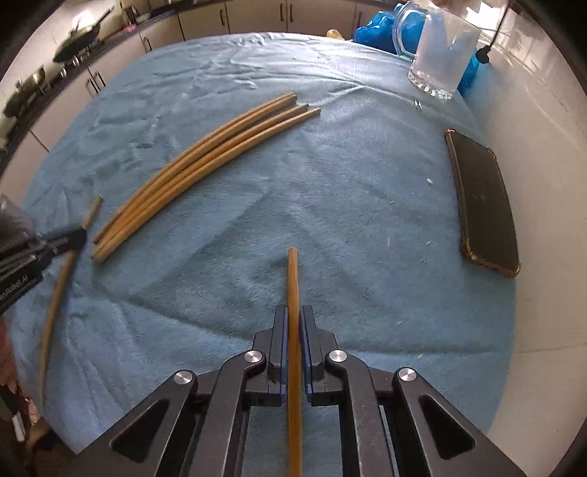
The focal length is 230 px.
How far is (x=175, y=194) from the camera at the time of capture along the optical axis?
0.154m

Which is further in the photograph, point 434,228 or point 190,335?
point 434,228

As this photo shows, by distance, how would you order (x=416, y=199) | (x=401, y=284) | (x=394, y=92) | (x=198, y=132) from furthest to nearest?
(x=394, y=92) > (x=198, y=132) > (x=416, y=199) > (x=401, y=284)

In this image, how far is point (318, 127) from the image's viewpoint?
180mm

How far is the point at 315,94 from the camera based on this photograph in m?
0.199

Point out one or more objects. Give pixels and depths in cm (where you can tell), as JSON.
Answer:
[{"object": "clear glass mug", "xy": [440, 47]}, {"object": "dark phone", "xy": [484, 201]}, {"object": "towel", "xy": [330, 220], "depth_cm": 15.0}]

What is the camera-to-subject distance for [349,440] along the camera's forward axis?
46 millimetres

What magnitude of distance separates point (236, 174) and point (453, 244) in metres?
0.180

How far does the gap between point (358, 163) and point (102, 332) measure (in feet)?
0.799

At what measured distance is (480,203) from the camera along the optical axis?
0.148 m

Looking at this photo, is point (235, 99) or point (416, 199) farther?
point (235, 99)

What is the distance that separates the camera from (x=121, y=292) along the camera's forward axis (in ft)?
0.429

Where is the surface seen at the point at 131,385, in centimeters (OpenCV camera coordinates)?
(-11.0, 9.2, 10.8)

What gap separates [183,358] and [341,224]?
135 millimetres

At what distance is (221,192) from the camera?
15.7 centimetres

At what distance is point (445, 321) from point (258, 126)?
0.216 metres

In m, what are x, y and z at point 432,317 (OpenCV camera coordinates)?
(0.098, 0.044, 0.127)

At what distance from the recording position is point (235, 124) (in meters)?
0.175
